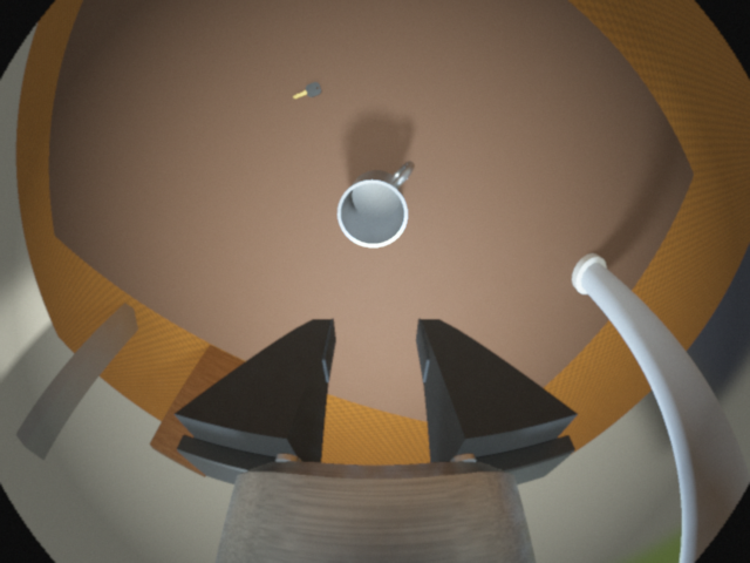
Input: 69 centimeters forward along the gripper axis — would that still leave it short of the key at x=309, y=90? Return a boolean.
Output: false
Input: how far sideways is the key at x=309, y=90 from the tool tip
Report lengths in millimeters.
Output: left: 99 millimeters
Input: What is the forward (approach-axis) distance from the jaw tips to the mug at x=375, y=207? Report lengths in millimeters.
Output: 327 millimeters
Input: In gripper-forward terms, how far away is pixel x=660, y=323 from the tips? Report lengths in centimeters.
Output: 7.2 centimeters
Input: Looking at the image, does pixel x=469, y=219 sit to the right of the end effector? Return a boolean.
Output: true
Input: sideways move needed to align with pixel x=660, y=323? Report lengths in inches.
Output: right: 16.0 inches
